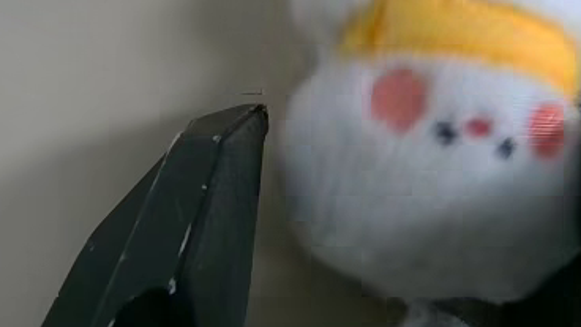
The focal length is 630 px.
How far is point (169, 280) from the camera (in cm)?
6.2
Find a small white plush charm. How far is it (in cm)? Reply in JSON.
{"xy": [447, 150], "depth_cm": 8.5}
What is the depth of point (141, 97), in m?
0.11
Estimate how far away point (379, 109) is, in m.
0.09
